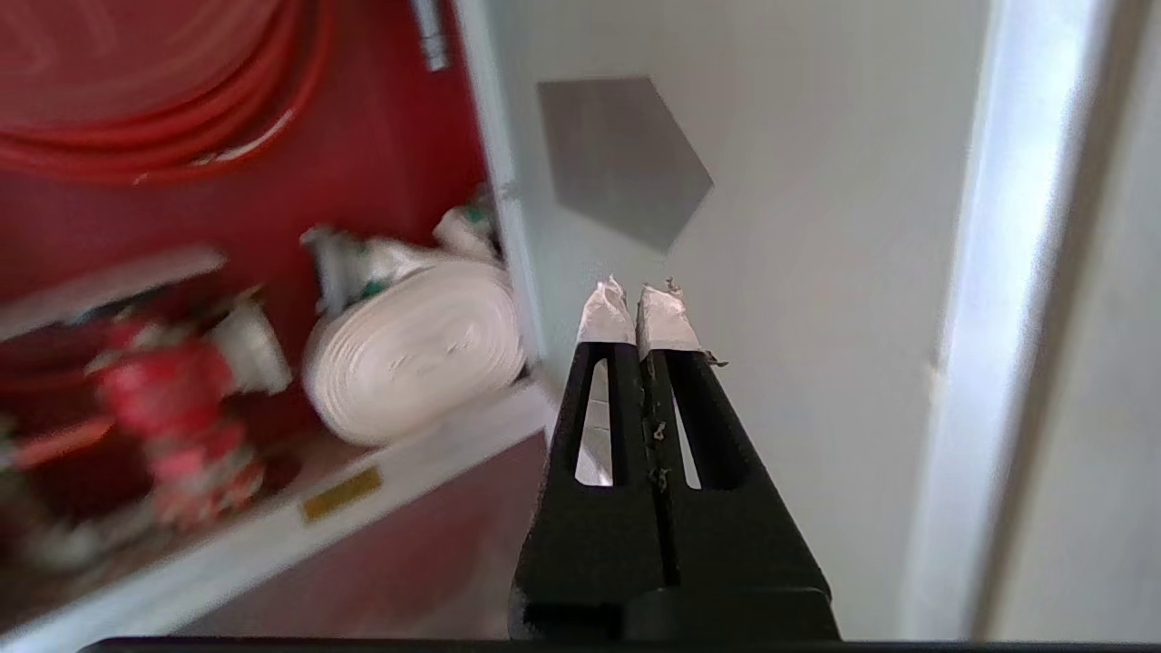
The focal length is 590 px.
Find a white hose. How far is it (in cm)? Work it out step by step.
Location: (417, 350)
Endpoints: (313, 402), (513, 303)
Size in the image = √((513 − 313)² + (402 − 303)²) = 223 px
Real size ≈ 26.3 cm
Depth = focal length × real size / size in the image = 590 × 26.3 / 223 = 69.6 cm
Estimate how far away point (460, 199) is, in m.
0.812
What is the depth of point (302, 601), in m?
0.670
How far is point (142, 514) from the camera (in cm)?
61.7
